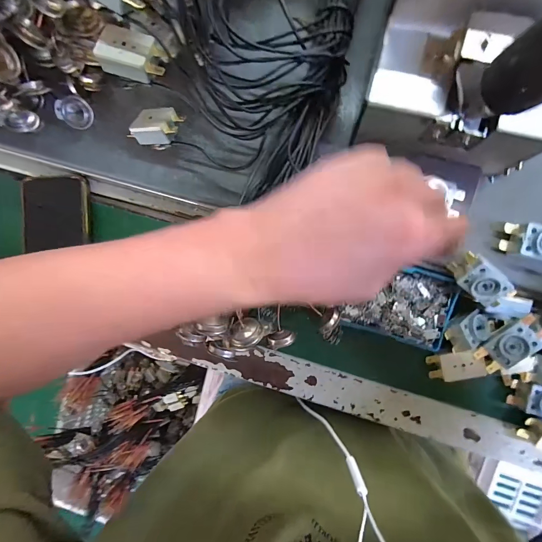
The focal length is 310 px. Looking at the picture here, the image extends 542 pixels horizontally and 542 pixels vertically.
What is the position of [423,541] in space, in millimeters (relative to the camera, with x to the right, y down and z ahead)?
(111, 197, 225)

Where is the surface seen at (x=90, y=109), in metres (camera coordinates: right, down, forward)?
(-0.177, -0.158, 0.310)

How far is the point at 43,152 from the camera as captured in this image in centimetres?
32.5

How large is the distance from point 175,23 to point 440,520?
0.44 metres

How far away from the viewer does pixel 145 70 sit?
0.774 ft

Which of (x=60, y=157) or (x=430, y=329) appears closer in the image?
(x=430, y=329)

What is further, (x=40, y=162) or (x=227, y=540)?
(x=40, y=162)

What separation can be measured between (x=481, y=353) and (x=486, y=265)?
86 millimetres

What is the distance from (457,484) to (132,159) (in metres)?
0.47

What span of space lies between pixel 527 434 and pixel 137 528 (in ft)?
1.12

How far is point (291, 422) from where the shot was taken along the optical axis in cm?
32.1

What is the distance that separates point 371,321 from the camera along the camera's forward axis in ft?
1.00

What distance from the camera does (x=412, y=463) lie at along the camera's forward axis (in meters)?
0.29

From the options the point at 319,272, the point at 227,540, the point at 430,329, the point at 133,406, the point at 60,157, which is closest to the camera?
the point at 319,272

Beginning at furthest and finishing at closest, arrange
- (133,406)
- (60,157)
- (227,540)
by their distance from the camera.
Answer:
(133,406), (60,157), (227,540)

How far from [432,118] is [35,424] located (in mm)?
946

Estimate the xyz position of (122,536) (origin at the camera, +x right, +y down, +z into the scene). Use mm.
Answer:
(-82, 145, 169)

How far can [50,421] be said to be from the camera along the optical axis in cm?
73.8

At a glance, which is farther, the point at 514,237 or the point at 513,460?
the point at 513,460

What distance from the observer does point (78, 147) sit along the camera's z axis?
314 millimetres

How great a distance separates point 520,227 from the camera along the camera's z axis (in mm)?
268

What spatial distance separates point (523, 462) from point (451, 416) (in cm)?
8.0

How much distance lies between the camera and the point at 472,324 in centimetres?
28.6
